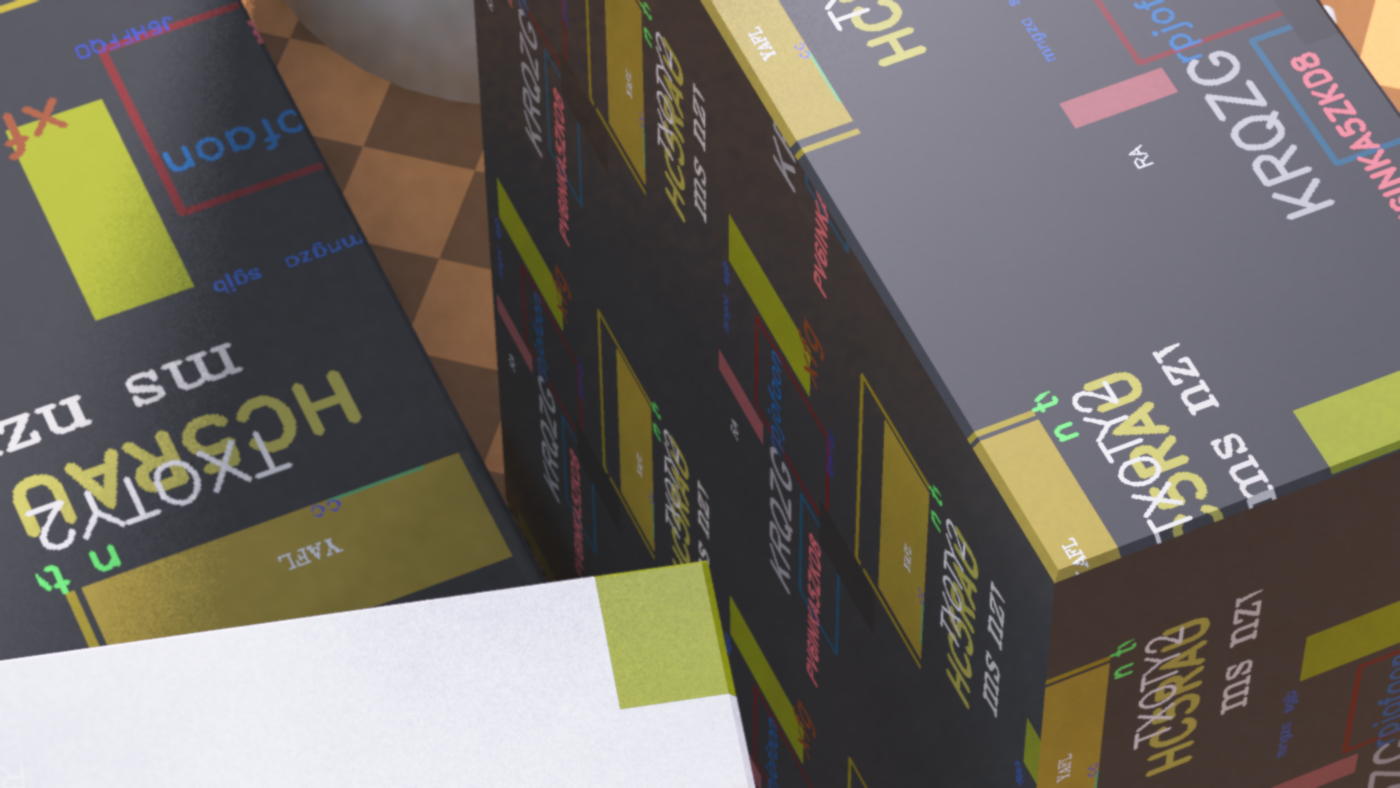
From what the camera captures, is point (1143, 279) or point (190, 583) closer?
point (1143, 279)

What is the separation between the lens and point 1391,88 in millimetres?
783

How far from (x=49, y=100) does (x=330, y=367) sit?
69 millimetres

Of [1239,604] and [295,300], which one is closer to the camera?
[1239,604]

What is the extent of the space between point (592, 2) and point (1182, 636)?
12.1 centimetres

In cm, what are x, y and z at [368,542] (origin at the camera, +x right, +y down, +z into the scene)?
(-4.7, 2.1, 69.9)

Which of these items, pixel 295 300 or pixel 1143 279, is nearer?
pixel 1143 279

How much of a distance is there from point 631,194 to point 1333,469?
127 millimetres

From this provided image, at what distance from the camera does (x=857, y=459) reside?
0.549 m

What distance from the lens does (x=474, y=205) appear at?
2.525ft

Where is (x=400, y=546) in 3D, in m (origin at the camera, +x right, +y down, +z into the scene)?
(-0.043, 0.022, 0.698)

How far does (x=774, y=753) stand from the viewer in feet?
2.071

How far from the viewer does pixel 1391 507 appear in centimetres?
51.4

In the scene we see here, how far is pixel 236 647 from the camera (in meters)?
0.529

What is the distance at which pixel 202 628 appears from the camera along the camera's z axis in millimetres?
690

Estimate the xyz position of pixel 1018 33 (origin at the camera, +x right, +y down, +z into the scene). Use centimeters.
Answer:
(3.5, -4.0, 54.1)

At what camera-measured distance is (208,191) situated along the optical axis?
0.738 meters

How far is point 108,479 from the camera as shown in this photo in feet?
2.315

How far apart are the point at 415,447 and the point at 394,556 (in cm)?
1.9

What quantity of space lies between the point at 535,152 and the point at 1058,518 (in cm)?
15.9

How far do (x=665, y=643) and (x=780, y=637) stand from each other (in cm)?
8.1
